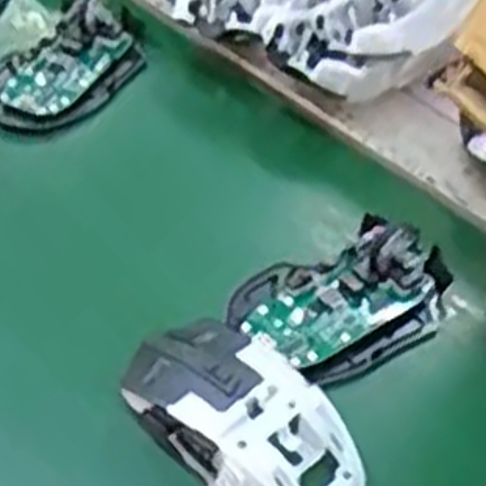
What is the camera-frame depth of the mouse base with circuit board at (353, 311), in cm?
51.2
